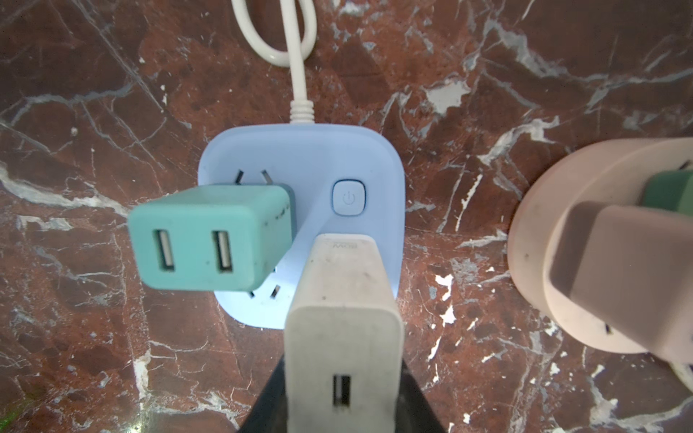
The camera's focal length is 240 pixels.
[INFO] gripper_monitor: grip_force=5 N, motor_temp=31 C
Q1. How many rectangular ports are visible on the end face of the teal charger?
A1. There are two rectangular ports on its end face.

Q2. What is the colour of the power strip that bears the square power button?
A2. Light blue

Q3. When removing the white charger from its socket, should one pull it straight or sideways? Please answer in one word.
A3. Straight

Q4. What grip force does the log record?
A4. The log records a grip force of 5 N.

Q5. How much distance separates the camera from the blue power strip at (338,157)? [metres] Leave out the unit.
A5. 0.11

